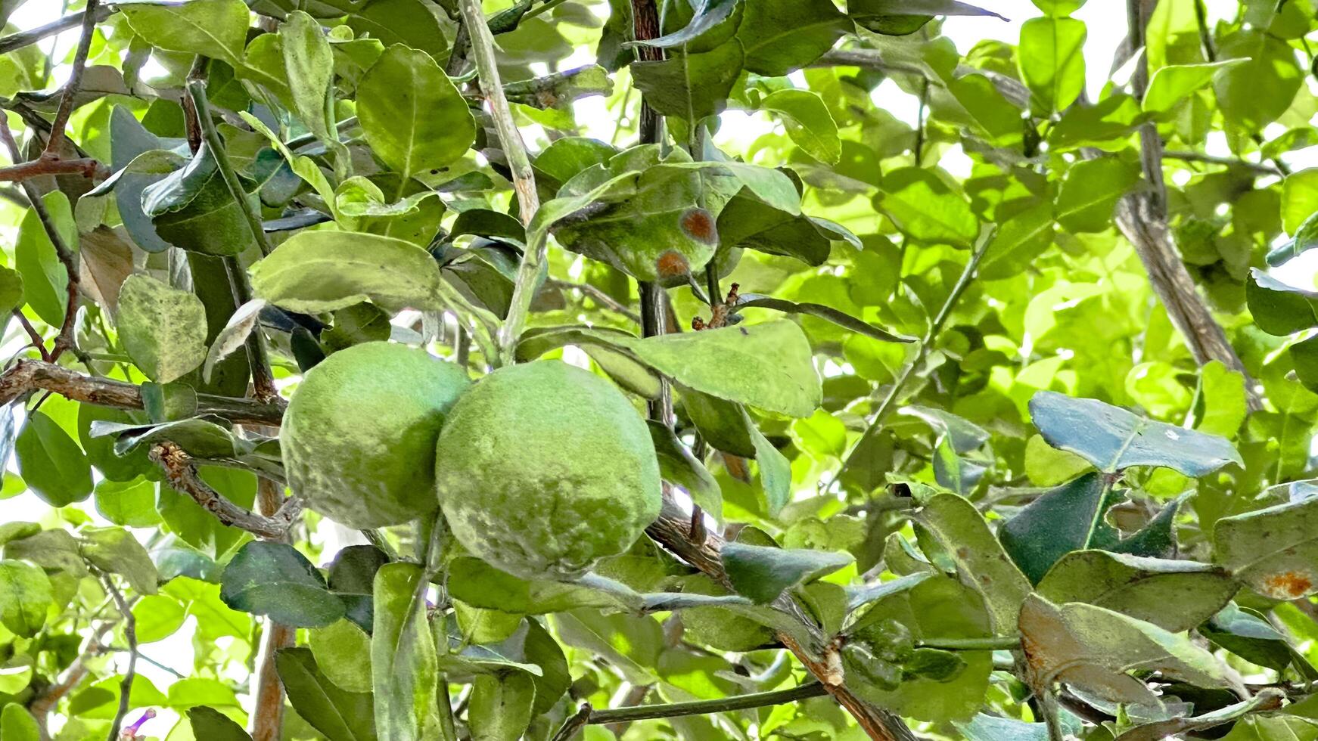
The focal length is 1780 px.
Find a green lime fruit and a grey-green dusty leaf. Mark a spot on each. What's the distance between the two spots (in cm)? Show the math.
Green lime fruit: at (546, 472), depth ≈ 38.6 cm
Grey-green dusty leaf: at (1108, 650), depth ≈ 43.3 cm
Offset in the image plane ≈ 14.1 cm
Depth offset = 43.3 - 38.6 = 4.7 cm
Total distance = √(offset in the image plane² + depth offset²) = √(14.1² + 4.7²) = 14.9 cm
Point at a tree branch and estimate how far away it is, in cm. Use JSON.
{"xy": [218, 500], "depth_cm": 49.1}
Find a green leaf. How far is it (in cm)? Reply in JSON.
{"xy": [1124, 436], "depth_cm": 49.8}
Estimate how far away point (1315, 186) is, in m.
0.68
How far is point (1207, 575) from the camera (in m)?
0.45
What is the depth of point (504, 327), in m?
0.42
